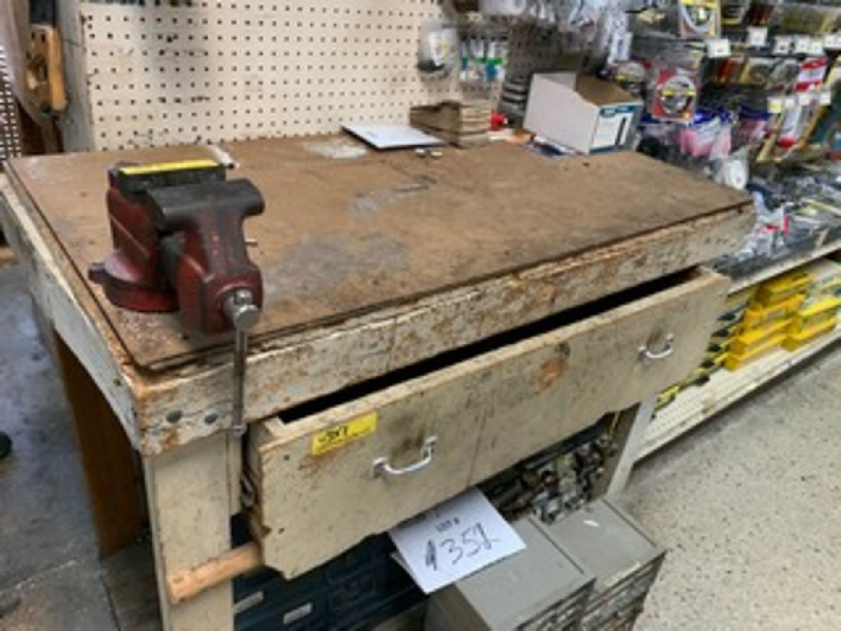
What depth does the camera see the cardboard box @ (581, 112) at?
A) 2.1 meters
B) 0.9 meters
C) 0.6 meters
D) 1.4 meters
A
What's the distance from my viewpoint to the yellow auction tag @ (169, 167)?
A) 0.2 meters
B) 0.7 meters
C) 0.3 meters
D) 1.3 meters
D
is the white paper tag @ (454, 541) nearer to camera compared to point (7, 533)
A) No
B) Yes
B
How far does the open drawer @ (463, 420) lie from the point of view of this shot?
A) 1.6 meters
B) 0.8 meters
A
